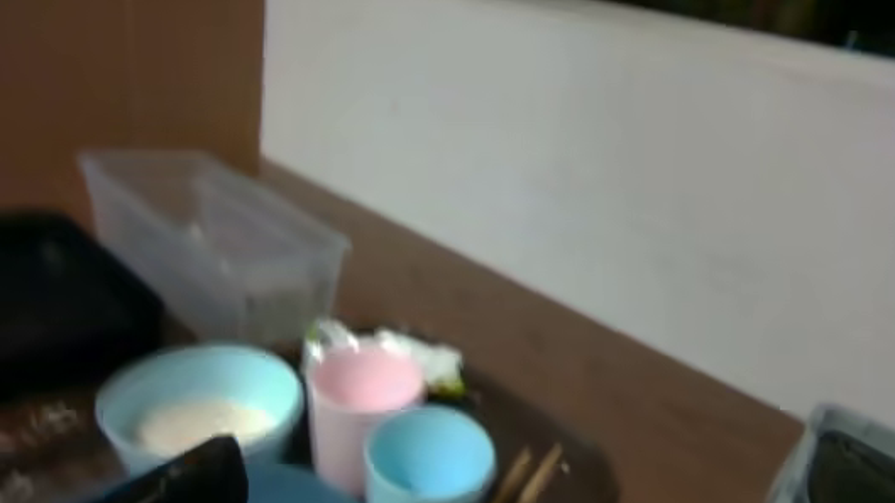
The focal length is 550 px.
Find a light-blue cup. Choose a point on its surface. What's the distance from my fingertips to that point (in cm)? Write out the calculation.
Where the fingertips would meet: pixel (529, 480), depth ≈ 9.5 cm
Light-blue cup: pixel (428, 451), depth ≈ 36.1 cm
Forward = object depth - fingertip depth = 36.1 - 9.5 = 26.6 cm
Right of the fingertips ≈ -6.7 cm
Down from the fingertips ≈ 7.9 cm
Total distance = √(forward² + right² + down²) = √(26.6² + (-6.7)² + 7.9²) = 28.5 cm
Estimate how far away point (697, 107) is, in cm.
59.9
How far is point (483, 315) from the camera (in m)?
0.675
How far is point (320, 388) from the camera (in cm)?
37.0
